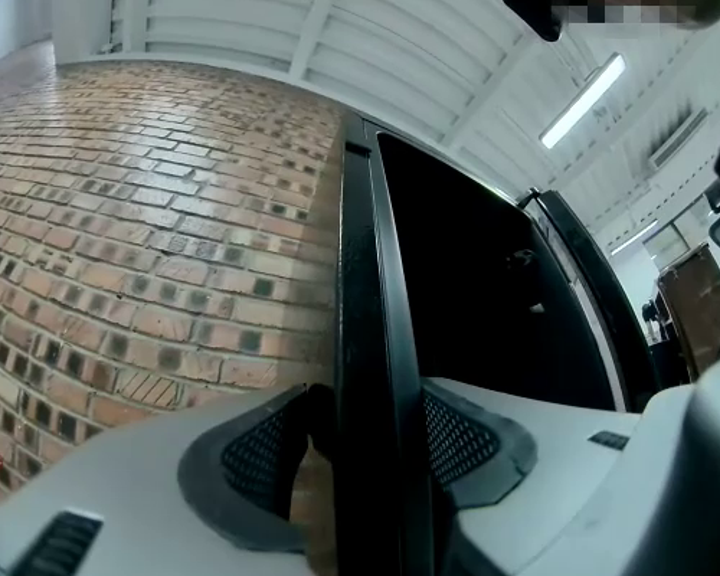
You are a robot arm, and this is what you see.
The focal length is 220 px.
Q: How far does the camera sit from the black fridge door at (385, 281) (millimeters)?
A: roughly 111 millimeters
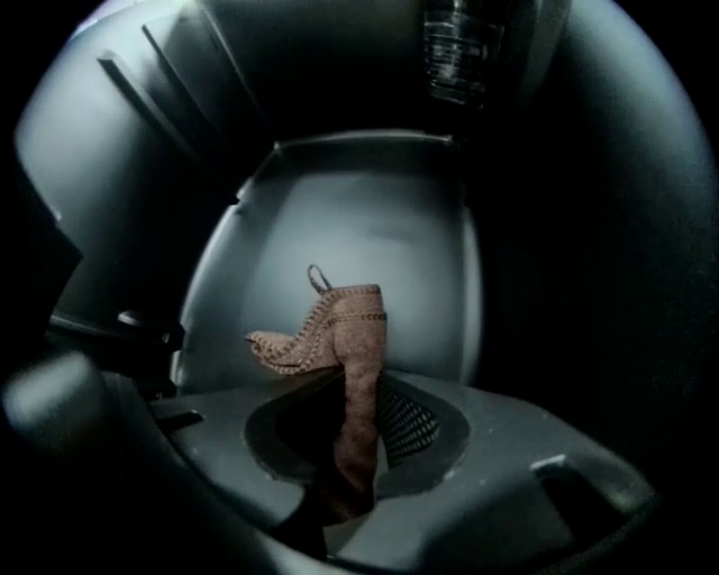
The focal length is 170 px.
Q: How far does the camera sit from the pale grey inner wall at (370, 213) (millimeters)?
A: roughly 160 millimeters
